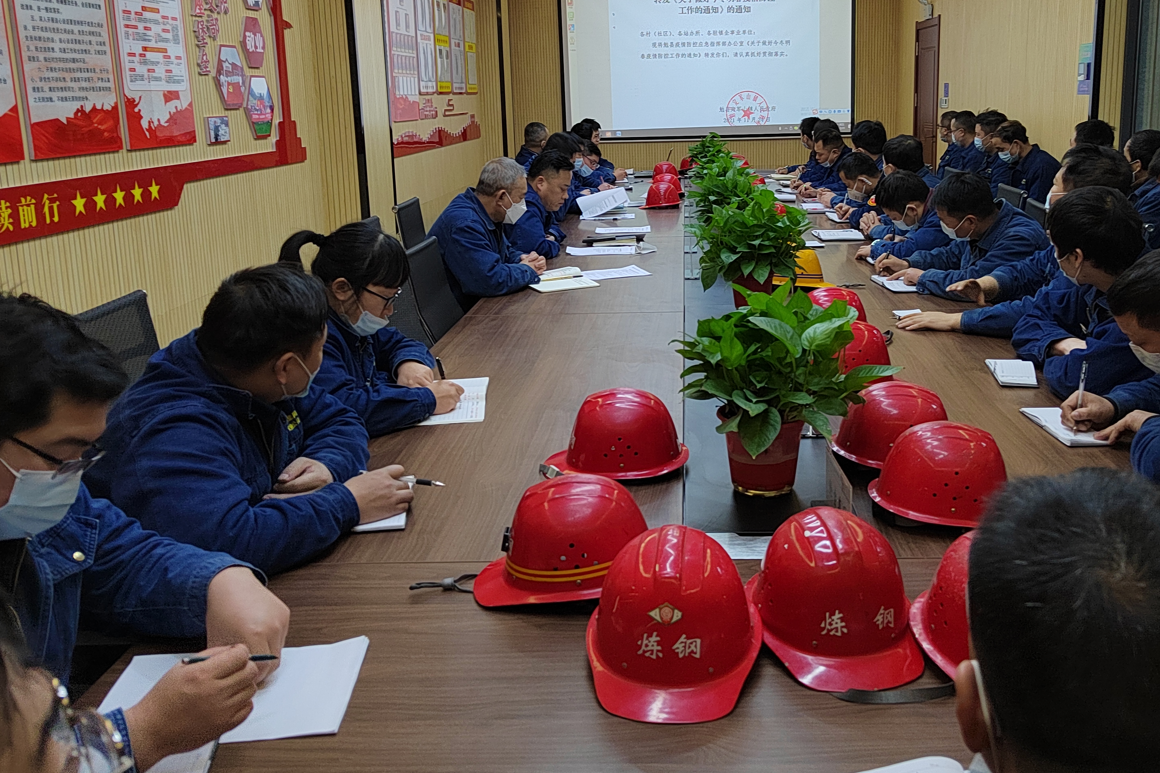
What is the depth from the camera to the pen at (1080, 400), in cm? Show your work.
Edges: (1085, 360), (1075, 431)
Actual span parallel to the image plane: about 14.4 cm
Span in the image = sqrt((1085 - 1075)^2 + (431 - 360)^2) = 72 px
Focal length: about 1050 px
Depth = focal length * actual span / span in the image = 1050 * 14.4 / 72 = 210.0 cm
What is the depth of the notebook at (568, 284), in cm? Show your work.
Edges: (529, 286), (596, 281)
Actual span parallel to the image plane: about 25.1 cm
Span in the image = sqrt((596 - 529)^2 + (286 - 281)^2) = 67 px
Depth = focal length * actual span / span in the image = 1050 * 25.1 / 67 = 393.4 cm
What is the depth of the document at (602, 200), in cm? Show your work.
Edges: (579, 208), (628, 197)
Actual span parallel to the image plane: about 29.7 cm
Span in the image = sqrt((628 - 579)^2 + (208 - 197)^2) = 50 px
Depth = focal length * actual span / span in the image = 1050 * 29.7 / 50 = 623.7 cm
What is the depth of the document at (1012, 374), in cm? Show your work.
Edges: (986, 359), (1037, 387)
Actual span parallel to the image plane: about 14.5 cm
Span in the image = sqrt((1037 - 986)^2 + (387 - 359)^2) = 58 px
Depth = focal length * actual span / span in the image = 1050 * 14.5 / 58 = 262.5 cm
